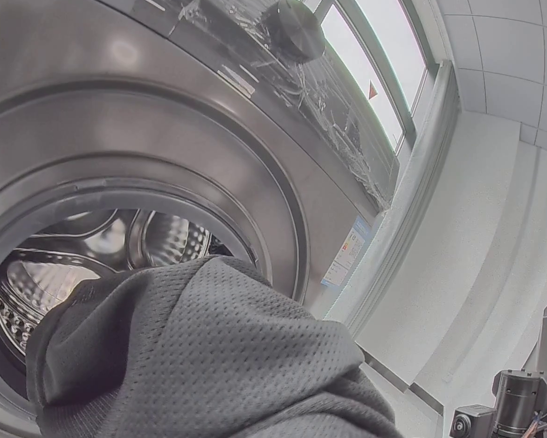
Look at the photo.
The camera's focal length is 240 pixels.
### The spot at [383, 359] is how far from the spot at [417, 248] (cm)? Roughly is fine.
I get 109 cm.

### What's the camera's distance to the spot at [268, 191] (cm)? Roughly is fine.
Somewhere near 24 cm.

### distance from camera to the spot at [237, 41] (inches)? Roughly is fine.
I'd estimate 6 in.

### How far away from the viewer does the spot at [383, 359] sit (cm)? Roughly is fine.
Depth: 202 cm.

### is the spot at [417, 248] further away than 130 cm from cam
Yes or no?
yes

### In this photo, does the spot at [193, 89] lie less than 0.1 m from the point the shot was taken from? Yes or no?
no

